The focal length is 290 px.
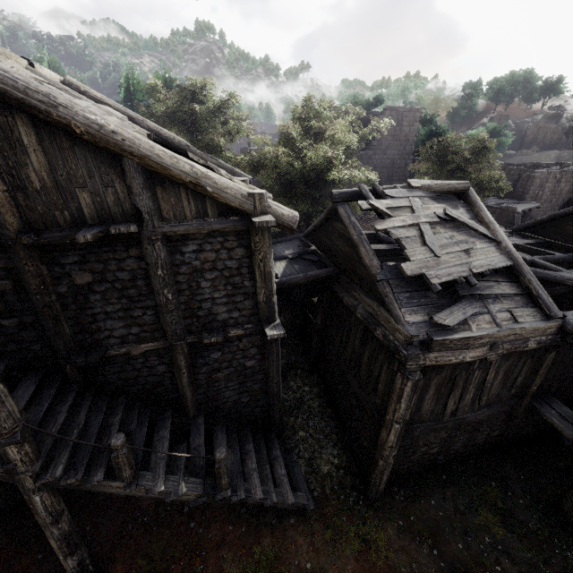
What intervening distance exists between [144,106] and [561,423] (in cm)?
2502

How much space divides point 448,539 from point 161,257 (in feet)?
35.1

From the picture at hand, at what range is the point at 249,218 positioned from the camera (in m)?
6.62

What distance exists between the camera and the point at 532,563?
7.58 metres

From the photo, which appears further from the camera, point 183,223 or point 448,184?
point 448,184

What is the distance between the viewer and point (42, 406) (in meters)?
6.07

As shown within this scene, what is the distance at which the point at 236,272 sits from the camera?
714 centimetres

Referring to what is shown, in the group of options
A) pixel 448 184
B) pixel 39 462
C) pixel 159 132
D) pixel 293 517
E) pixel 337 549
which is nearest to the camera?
pixel 39 462

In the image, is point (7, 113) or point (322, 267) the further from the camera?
point (322, 267)

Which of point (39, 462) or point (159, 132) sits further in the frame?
point (159, 132)

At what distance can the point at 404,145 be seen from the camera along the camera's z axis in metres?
28.7

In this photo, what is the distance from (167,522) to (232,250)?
784 cm

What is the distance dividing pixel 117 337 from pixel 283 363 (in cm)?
732

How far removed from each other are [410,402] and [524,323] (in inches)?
155

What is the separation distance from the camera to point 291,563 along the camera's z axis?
7.45 metres

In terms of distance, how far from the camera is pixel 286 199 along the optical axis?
50.3ft

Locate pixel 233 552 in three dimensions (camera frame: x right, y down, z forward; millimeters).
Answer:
(-1412, 7060, 7594)

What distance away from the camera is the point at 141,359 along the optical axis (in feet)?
24.0

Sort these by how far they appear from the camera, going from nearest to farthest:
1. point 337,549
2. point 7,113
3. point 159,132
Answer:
point 7,113 < point 337,549 < point 159,132

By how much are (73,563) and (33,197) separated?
26.0 feet

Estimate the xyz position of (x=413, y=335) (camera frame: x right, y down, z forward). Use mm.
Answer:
(3130, 1205, 7078)

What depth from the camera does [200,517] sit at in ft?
26.8

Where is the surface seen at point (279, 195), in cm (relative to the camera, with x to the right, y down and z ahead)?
(-37, -495, 1562)
